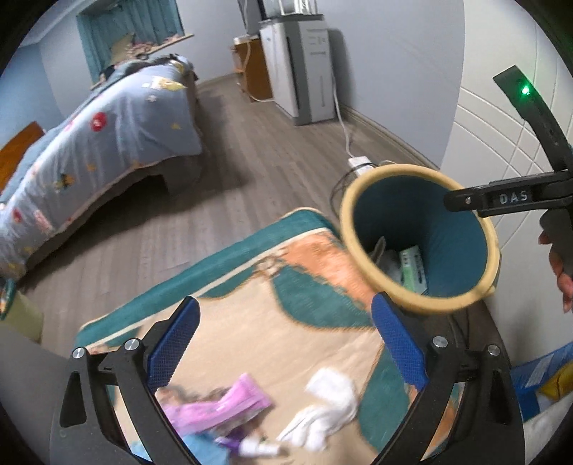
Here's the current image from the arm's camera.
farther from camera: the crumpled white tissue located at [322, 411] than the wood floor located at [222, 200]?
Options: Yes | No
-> No
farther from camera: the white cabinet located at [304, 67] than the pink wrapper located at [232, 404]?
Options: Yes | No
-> Yes
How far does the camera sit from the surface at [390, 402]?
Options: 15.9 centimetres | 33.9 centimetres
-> 15.9 centimetres
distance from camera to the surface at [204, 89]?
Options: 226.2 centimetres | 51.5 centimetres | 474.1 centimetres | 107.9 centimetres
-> 226.2 centimetres
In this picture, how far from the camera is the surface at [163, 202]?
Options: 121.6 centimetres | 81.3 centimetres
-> 81.3 centimetres
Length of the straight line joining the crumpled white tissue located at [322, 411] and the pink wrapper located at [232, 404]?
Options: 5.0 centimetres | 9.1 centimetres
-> 9.1 centimetres
